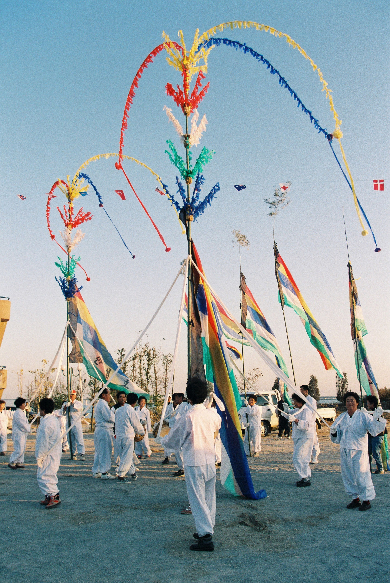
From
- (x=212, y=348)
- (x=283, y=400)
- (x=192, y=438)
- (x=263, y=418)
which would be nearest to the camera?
(x=192, y=438)

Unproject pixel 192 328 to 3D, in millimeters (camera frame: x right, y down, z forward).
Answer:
(-39, 586, 6543)

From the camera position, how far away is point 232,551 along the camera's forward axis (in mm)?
4340

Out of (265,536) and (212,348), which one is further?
(212,348)

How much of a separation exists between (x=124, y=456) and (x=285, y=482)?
3.19 m

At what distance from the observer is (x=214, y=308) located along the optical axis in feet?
21.9

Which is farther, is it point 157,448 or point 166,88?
point 157,448

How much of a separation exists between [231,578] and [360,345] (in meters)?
8.00

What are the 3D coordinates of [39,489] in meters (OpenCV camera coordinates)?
(-2.89, 3.67, 7.73)

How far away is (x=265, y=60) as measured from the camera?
609cm

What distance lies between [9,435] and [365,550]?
2007 centimetres

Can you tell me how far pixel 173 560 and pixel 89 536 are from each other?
1270mm

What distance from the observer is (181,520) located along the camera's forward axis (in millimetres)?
5457

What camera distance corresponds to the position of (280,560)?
160 inches

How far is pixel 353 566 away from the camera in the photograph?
12.8 ft

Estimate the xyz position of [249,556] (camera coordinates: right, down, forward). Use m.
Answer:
(0.55, 2.66, 4.19)

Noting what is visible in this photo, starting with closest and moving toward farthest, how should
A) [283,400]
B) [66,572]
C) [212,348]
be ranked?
[66,572], [212,348], [283,400]

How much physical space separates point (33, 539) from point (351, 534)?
366 cm

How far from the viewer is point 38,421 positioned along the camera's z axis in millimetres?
22078

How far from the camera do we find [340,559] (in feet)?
13.3

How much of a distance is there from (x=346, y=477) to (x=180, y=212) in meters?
4.72

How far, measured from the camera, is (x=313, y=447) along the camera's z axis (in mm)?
10375

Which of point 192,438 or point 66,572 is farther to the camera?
point 192,438
